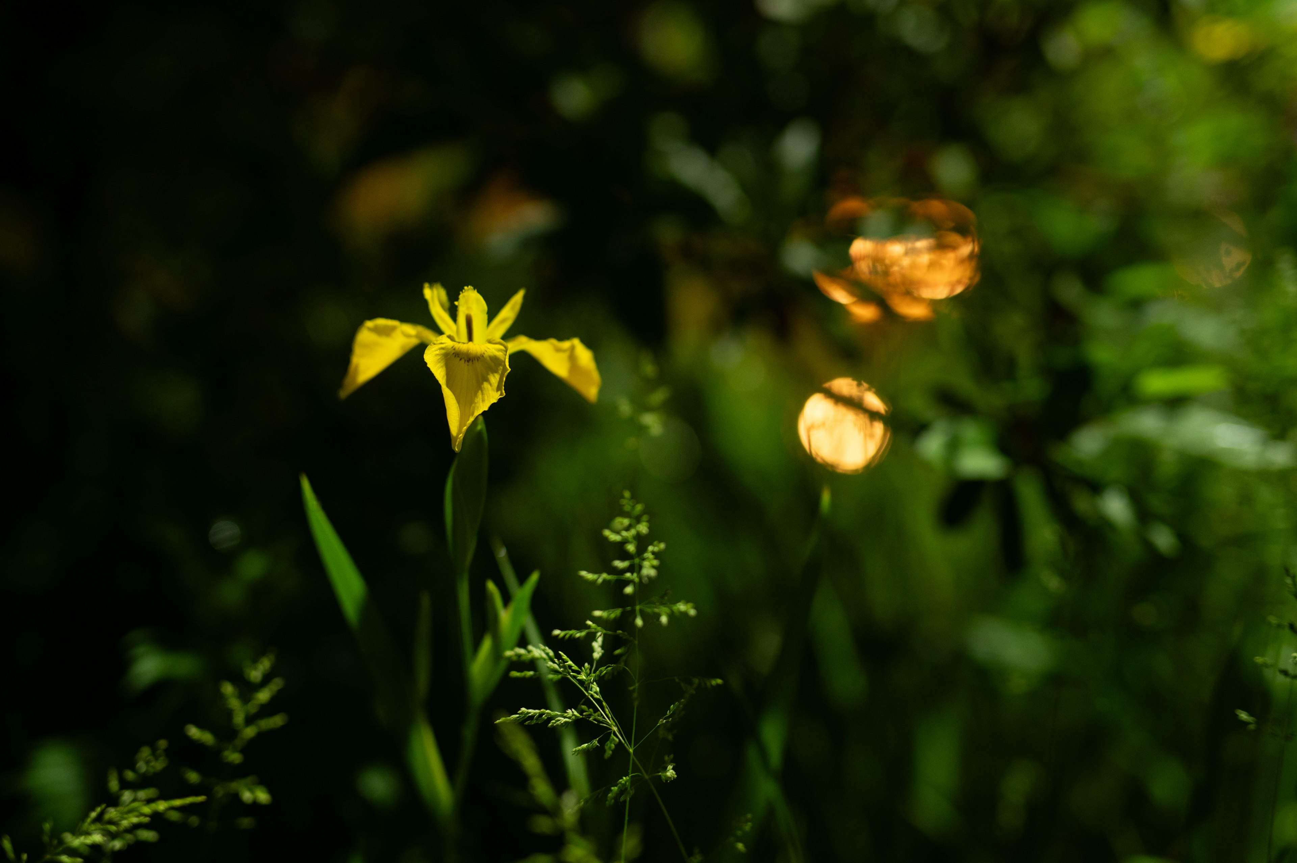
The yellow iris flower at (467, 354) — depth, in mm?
280 mm from the camera.
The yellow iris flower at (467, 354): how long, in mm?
Around 81 mm, longest side.
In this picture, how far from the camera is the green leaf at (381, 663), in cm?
Roughly 31 cm from the viewpoint.
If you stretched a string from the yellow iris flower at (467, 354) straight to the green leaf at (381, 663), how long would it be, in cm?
12 cm or so.
